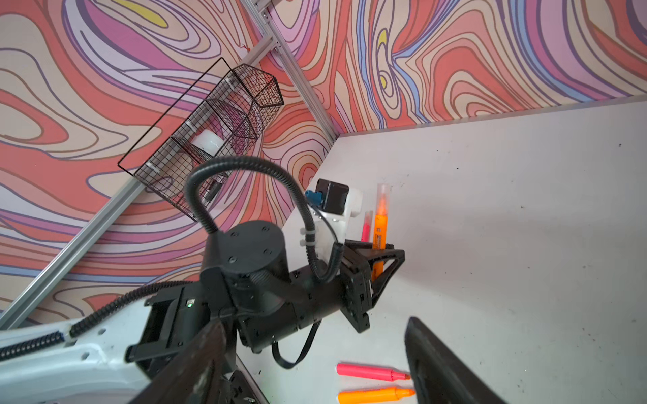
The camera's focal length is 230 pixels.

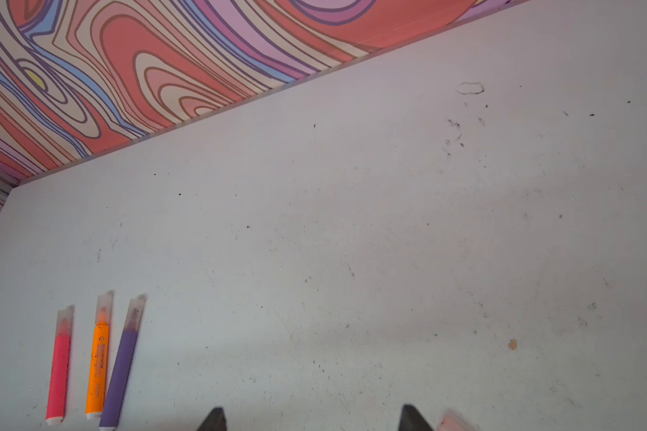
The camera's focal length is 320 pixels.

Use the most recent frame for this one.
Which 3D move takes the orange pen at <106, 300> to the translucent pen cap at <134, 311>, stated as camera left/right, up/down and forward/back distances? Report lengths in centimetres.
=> Right by 5.4 centimeters, down by 0.8 centimeters, back by 3.1 centimeters
